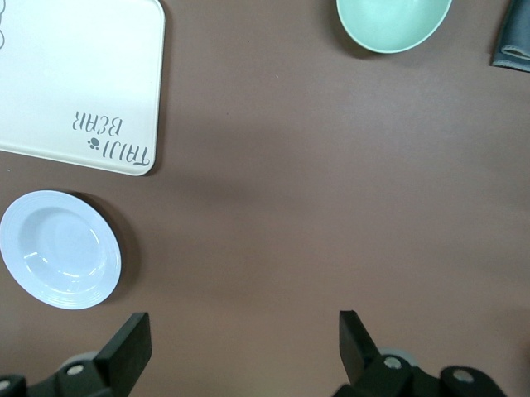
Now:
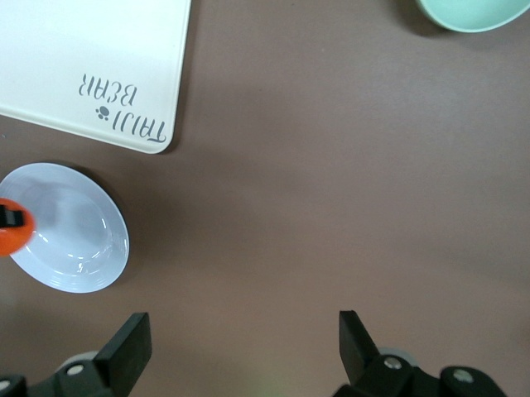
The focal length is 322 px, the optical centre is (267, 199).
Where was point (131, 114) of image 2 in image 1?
[118, 143]
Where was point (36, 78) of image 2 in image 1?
[35, 118]
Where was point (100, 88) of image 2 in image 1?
[91, 122]
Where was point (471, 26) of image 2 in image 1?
[393, 47]
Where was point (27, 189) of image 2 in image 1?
[29, 215]
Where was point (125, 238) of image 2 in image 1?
[117, 254]
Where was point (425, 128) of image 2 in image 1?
[373, 135]
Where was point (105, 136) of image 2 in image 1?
[96, 163]
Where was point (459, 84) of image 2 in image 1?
[396, 96]
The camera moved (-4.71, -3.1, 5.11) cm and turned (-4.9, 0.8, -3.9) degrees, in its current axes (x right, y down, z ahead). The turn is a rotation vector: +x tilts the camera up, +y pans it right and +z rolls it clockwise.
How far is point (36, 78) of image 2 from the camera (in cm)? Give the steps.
In image 1: (35, 118)
Lens distortion: small
Corrected for the turn = (35, 118) rotated by (4.9, -0.8, 3.9) degrees = (29, 70)
Shift in y = 70 − 78 = -8 px, too small to triangulate
Estimated depth ≈ 44.7 cm
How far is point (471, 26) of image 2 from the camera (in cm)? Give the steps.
In image 1: (393, 47)
Lens distortion: small
Corrected for the turn = (393, 47) rotated by (4.9, -0.8, 3.9) degrees = (405, 22)
Shift in x = 405 − 471 = -66 px
Pixels from centre = 405 − 267 = 138 px
Depth = (focal length × move right − pixels from centre × move ahead) / shift = (322 × (-4.71) − 138 × 5.11) / (-66) = (-1516.62 − 705.18) / (-66) = -2221.8 / (-66) = 33.7 cm
